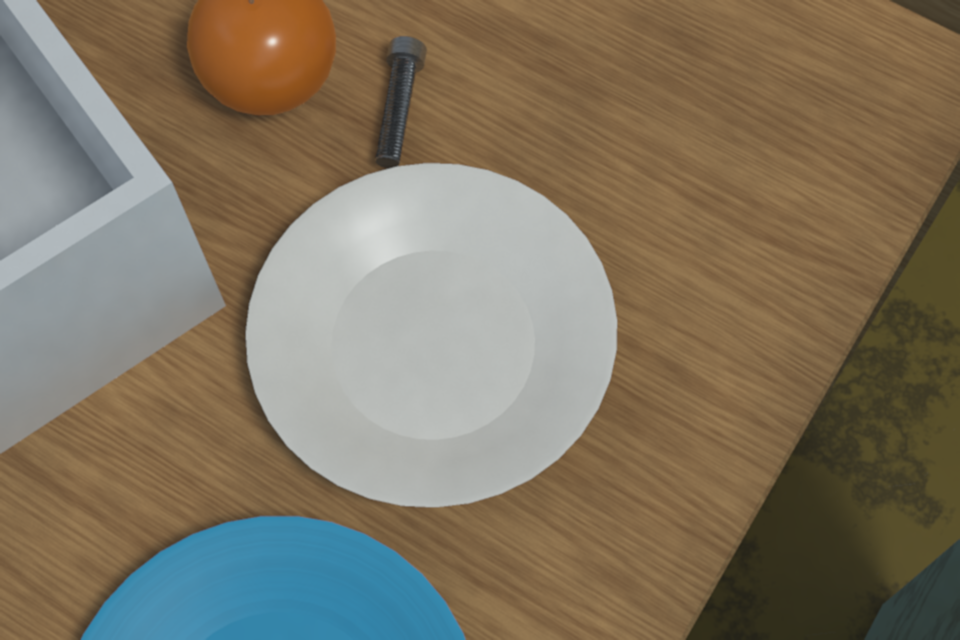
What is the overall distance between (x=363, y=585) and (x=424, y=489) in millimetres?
47

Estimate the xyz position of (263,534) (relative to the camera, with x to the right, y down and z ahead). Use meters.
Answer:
(-0.090, 0.089, 0.614)

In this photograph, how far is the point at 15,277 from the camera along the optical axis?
1.800 feet

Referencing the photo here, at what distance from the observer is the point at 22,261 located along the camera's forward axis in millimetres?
551

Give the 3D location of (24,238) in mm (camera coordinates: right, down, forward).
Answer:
(-212, -38, 685)

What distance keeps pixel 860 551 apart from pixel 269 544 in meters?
1.07

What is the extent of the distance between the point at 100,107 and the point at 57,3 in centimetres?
19.0

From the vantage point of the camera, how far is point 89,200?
692 mm

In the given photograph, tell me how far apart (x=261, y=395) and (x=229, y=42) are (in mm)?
160

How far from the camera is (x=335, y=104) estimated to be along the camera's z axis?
0.71 metres

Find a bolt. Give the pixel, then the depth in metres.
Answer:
(398, 97), 0.698 metres

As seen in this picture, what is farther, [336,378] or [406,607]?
[336,378]

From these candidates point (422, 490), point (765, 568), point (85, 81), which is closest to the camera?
point (85, 81)

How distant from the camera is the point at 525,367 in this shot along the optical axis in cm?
65.6

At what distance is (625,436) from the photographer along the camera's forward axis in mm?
647

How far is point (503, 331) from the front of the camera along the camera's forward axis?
663mm

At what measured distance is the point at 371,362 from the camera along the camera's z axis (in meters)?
0.66

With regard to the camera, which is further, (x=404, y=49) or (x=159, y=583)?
(x=404, y=49)
